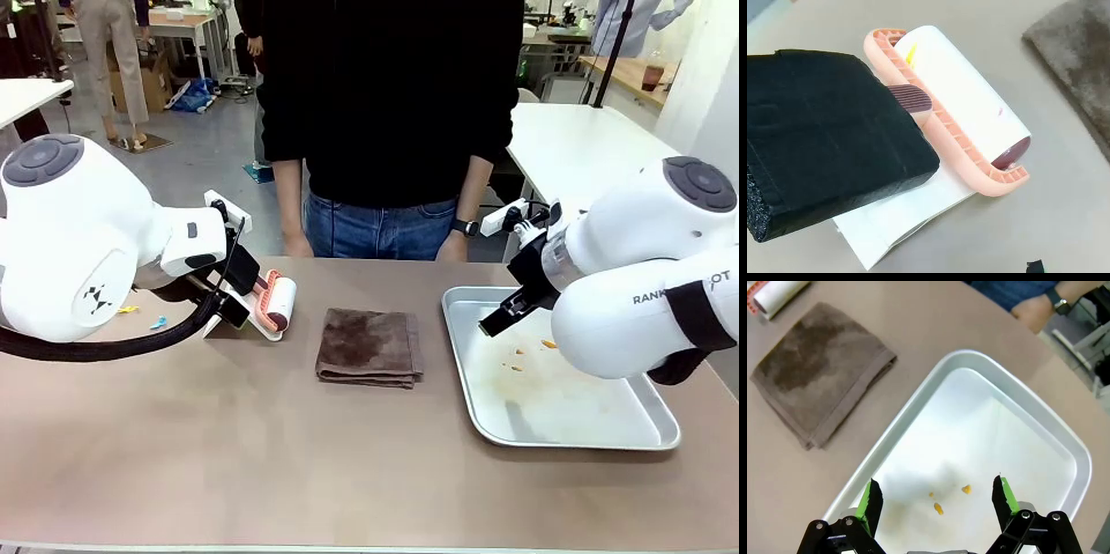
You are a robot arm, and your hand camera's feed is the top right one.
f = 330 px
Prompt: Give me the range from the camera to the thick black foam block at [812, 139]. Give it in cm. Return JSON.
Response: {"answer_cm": 11.6}

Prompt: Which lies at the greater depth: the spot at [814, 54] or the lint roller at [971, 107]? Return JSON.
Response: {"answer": "lint roller at [971, 107]"}

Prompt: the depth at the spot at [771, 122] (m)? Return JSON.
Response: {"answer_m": 0.109}

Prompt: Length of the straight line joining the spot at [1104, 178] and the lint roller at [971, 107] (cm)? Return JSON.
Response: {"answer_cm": 12.4}

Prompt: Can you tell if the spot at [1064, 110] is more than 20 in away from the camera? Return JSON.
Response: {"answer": false}

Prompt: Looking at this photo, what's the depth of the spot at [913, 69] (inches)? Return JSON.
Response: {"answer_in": 8.0}

